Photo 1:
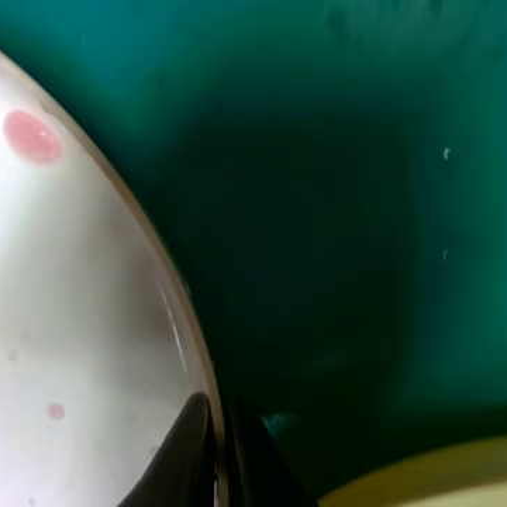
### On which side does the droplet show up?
left

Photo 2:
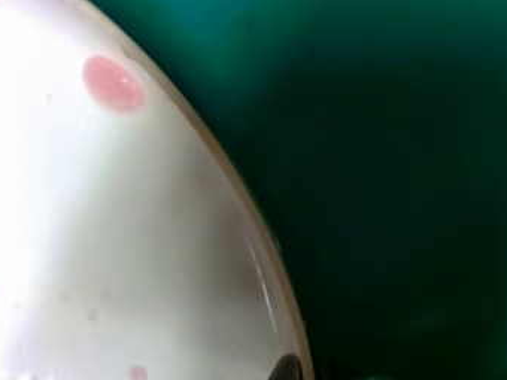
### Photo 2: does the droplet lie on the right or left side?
left

